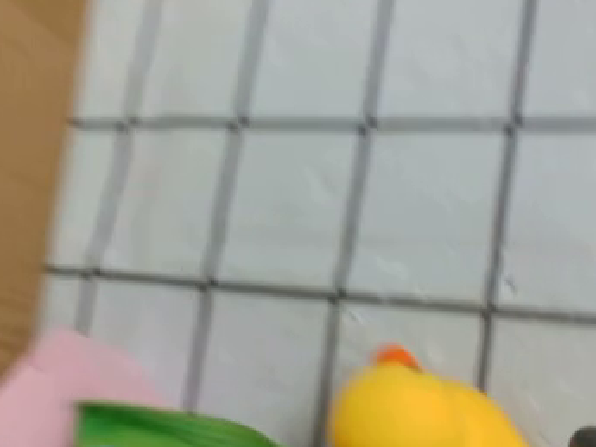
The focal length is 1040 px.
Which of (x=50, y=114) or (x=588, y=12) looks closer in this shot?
(x=588, y=12)

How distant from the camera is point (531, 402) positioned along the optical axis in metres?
0.25

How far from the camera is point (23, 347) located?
309mm

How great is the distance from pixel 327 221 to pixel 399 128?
0.104 feet

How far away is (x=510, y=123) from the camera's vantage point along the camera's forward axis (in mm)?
271

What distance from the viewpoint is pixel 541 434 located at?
0.24m

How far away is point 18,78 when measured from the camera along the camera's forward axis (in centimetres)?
30.7

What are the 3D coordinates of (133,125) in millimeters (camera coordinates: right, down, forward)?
(-51, -31, 321)

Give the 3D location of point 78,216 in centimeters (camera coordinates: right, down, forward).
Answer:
(-6.8, -0.2, 32.0)

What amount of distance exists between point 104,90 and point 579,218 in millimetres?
154

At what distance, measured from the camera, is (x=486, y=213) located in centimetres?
26.6

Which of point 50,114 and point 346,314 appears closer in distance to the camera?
point 346,314

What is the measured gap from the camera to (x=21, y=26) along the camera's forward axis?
0.31 meters

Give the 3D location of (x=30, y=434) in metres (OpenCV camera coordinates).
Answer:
(-0.067, 0.053, 0.258)

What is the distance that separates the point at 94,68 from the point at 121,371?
106 millimetres

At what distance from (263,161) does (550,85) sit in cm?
8.0

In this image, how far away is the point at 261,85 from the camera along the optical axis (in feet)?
1.00

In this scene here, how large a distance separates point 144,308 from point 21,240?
44 millimetres

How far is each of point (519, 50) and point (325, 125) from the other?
0.180ft

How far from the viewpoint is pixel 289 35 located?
12.09 inches
